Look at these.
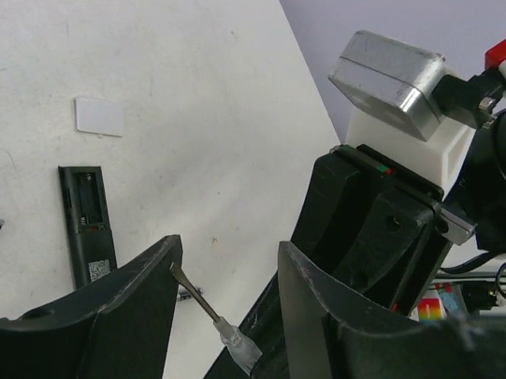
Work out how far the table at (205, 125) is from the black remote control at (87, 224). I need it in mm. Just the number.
209
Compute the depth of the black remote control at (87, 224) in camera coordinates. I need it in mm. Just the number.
318
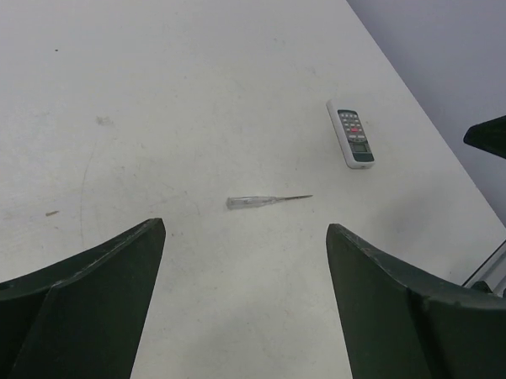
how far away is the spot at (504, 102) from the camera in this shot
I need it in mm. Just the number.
608
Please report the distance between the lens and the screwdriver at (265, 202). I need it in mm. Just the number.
454
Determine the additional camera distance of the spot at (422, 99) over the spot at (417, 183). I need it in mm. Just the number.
125
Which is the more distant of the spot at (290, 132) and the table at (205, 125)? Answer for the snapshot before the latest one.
spot at (290, 132)
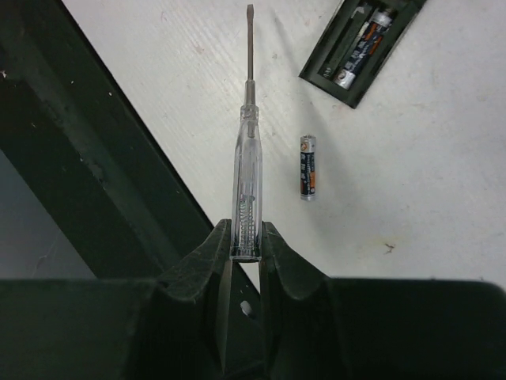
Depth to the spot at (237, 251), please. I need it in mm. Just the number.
118
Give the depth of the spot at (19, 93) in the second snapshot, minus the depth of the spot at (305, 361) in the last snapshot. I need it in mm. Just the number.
334
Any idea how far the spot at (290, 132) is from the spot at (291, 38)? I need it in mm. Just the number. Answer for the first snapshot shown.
197
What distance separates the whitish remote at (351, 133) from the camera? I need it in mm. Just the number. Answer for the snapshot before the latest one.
556
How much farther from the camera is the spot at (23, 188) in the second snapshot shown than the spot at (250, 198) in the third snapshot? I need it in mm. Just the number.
213
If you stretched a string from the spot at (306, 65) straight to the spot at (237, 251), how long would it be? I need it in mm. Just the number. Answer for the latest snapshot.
130
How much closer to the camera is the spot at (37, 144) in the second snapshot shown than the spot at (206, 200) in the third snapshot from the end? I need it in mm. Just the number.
80
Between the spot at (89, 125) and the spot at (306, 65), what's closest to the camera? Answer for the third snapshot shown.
spot at (306, 65)
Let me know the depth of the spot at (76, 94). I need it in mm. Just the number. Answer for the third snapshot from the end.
347
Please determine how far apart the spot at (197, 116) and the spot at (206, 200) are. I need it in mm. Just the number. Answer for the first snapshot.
108
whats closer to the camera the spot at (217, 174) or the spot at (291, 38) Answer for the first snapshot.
spot at (217, 174)
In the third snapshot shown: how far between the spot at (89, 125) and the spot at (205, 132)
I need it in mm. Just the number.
99
